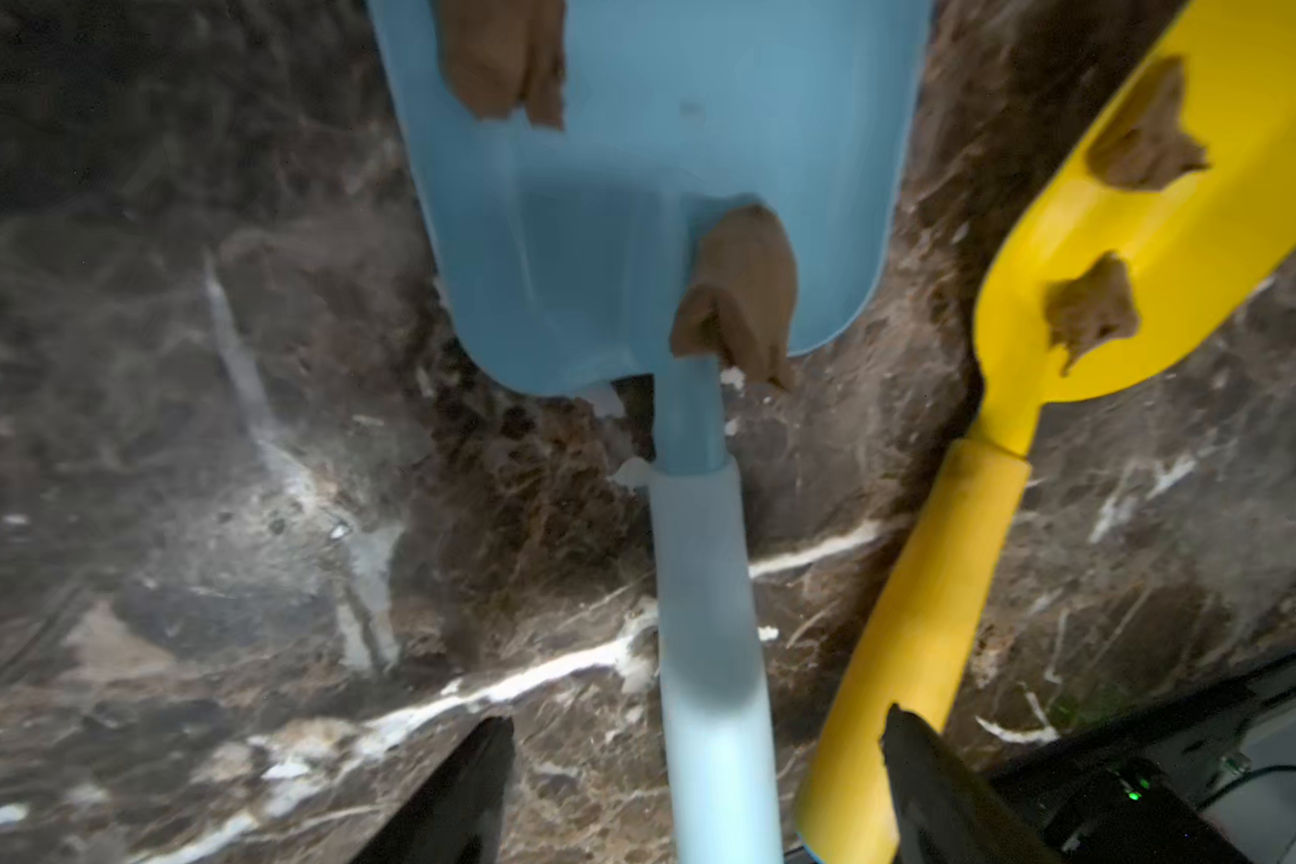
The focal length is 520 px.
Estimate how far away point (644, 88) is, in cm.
7.8
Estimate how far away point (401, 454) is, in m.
0.089
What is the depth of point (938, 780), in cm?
7.7
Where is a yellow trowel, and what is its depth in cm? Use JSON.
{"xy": [1291, 146], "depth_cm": 10.7}
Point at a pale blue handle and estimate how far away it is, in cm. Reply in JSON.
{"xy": [712, 669], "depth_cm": 9.9}
